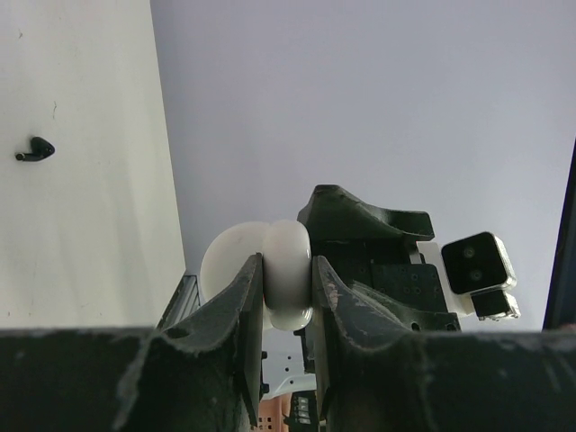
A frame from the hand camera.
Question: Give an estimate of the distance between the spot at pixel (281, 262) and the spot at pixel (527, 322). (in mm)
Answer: roughly 1023 mm

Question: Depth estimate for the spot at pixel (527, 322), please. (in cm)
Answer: roughly 91.1 cm

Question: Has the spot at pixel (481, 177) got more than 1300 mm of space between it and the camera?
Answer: nope

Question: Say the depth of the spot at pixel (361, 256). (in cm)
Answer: roughly 23.3 cm

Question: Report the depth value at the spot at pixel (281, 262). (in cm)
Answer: roughly 14.0 cm

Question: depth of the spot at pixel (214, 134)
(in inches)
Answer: roughly 28.7 in

